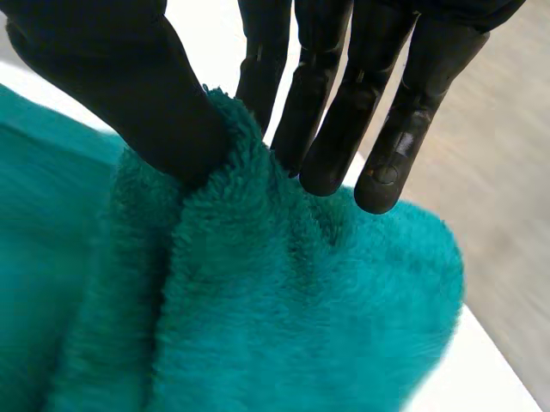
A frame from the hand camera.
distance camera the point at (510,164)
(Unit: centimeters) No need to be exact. 56cm
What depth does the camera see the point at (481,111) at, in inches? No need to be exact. 24in
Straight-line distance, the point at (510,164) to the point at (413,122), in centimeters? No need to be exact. 57cm
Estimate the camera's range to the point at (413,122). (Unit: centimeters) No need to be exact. 12cm
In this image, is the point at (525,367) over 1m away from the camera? no
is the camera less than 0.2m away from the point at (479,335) no
